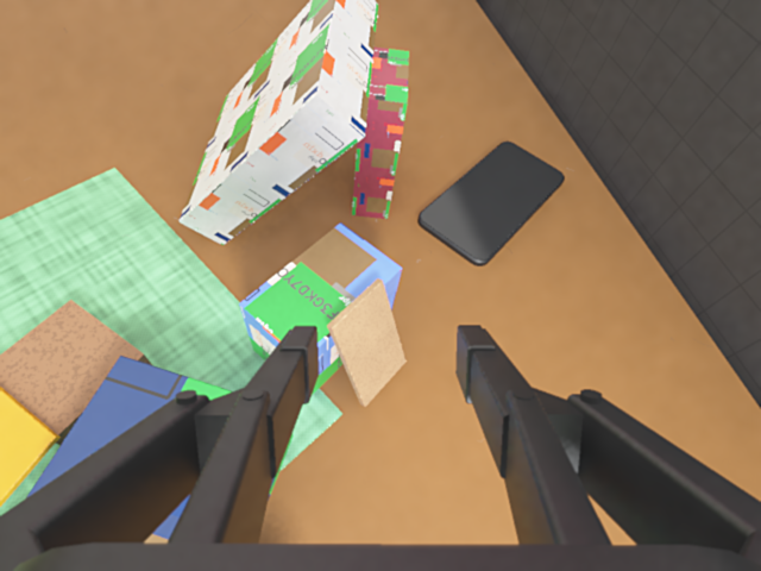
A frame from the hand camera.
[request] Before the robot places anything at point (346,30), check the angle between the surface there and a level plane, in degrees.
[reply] 41°.
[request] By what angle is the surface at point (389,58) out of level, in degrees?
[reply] 0°.
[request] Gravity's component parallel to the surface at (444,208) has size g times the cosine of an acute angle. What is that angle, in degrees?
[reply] 90°.
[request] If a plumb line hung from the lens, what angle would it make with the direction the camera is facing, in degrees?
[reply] 33°.
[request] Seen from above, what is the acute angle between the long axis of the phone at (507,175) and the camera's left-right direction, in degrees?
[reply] 49°.
